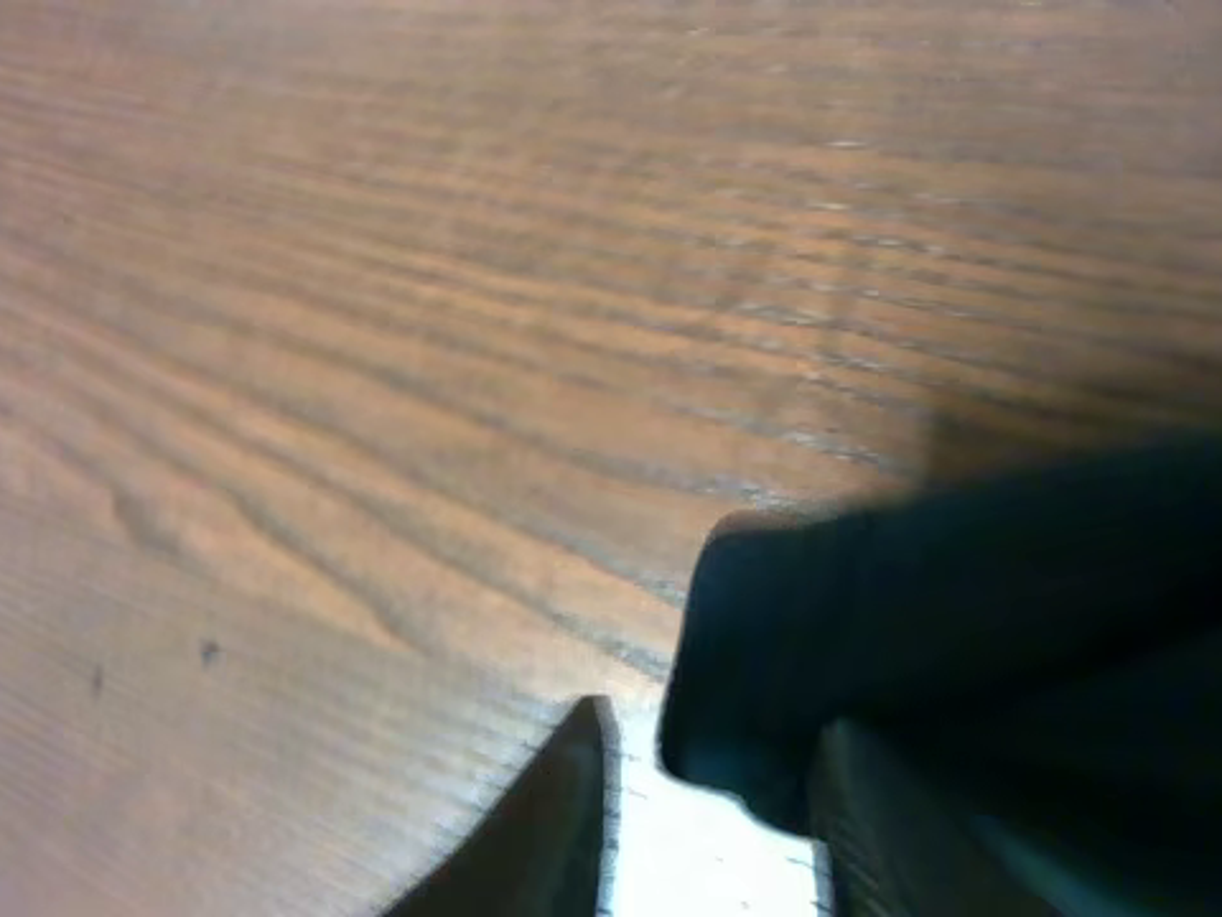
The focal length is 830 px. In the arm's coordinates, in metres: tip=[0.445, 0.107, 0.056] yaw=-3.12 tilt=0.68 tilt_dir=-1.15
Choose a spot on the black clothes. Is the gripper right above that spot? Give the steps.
Black clothes: pixel (1123, 612)
Where the gripper would land: (809, 705)
Offset right in the picture ≈ 0.054 m
Offset up in the picture ≈ 0.017 m
Picture right, in the arm's axes = (cos(yaw), sin(yaw)) = (cos(-3.12), sin(-3.12)) = (-1.000, -0.022)
Picture up, in the arm's axes = (-sin(yaw), cos(yaw)) = (0.022, -1.000)
Move = offset right · picture right + offset up · picture up = 0.054 · (-1.000, -0.022) + 0.017 · (0.022, -1.000) = (-0.054, -0.018) m
Goal = tip + move = (0.445, 0.107) + (-0.054, -0.018) = (0.391, 0.089) m
Length of the move = √((-0.054)² + (-0.018)²) = 0.057 m
Lined up (within 0.02 m)? 0.057 ≥ 0.02, so no
